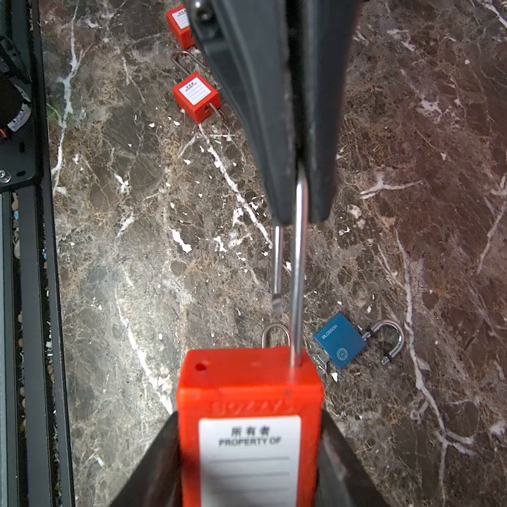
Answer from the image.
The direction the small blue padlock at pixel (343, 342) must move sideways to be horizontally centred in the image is left.
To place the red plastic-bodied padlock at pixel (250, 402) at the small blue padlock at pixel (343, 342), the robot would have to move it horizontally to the right in the image.
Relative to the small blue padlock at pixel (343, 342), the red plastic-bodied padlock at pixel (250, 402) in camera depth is closer.
